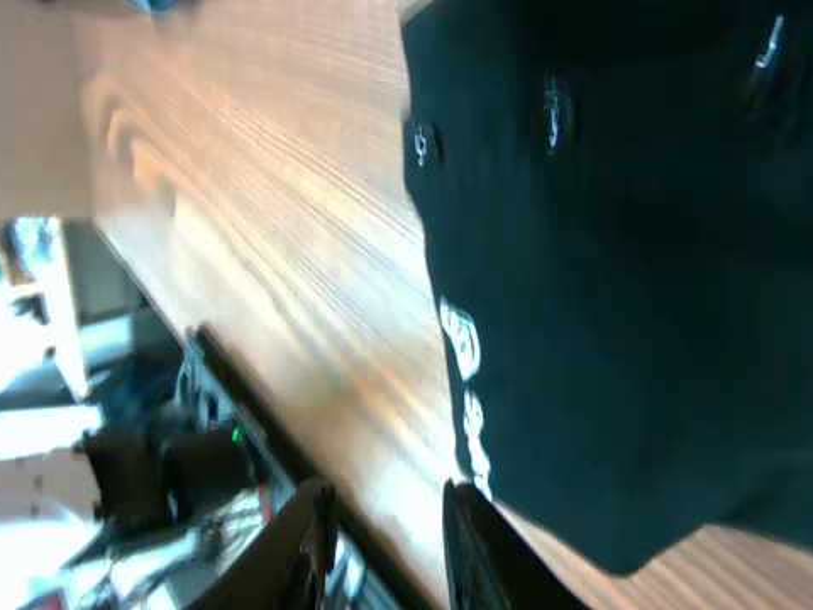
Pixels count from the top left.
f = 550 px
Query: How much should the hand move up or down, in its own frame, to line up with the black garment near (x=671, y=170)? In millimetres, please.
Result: up by 40 millimetres
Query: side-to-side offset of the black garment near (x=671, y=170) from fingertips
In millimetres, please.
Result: right by 81 millimetres
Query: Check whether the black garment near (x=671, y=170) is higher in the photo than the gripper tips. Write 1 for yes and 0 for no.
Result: 1
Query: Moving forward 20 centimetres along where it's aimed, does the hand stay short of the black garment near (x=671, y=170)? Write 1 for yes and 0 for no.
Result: 0
